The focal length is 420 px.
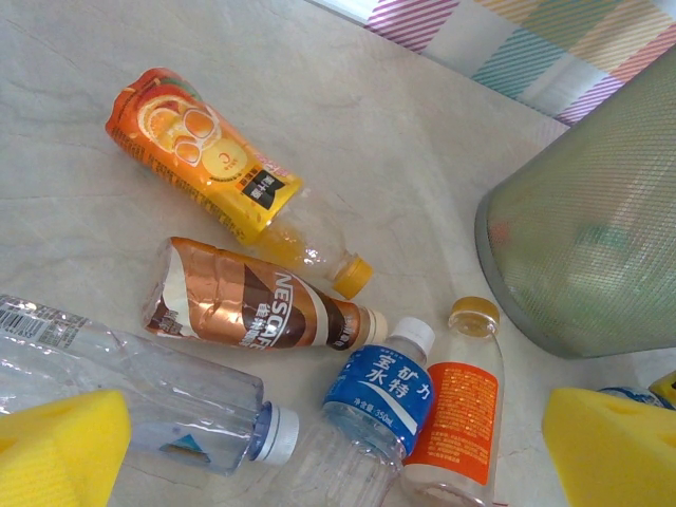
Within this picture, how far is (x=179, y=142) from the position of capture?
26.3cm

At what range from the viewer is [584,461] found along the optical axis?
0.080 meters

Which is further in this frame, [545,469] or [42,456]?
[545,469]

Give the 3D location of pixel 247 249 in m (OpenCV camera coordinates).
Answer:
(-0.058, -0.003, 0.288)

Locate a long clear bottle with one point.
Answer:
(138, 381)

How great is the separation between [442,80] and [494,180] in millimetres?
149

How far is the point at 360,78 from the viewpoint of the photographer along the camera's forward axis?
1.499 feet

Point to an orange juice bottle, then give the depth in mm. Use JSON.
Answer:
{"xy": [202, 158], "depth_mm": 265}

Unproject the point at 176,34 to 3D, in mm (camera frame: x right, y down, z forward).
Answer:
(-138, -197, 367)

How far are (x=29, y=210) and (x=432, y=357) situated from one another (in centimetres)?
31.2

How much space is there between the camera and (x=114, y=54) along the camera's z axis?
33.0 centimetres

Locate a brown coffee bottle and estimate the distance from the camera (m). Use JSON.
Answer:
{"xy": [255, 306], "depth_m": 0.239}

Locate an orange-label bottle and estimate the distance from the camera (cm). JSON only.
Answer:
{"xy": [454, 424], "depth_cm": 26.9}

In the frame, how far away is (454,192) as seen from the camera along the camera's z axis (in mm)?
451

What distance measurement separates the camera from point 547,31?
517 millimetres

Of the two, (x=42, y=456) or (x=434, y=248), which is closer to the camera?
(x=42, y=456)

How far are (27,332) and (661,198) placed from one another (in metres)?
0.383

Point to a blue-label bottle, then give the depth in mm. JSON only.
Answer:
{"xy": [375, 396], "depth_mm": 247}

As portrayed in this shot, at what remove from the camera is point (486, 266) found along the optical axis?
0.415m

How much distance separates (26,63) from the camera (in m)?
0.295

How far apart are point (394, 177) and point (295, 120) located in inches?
4.42

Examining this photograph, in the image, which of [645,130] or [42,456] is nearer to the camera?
[42,456]
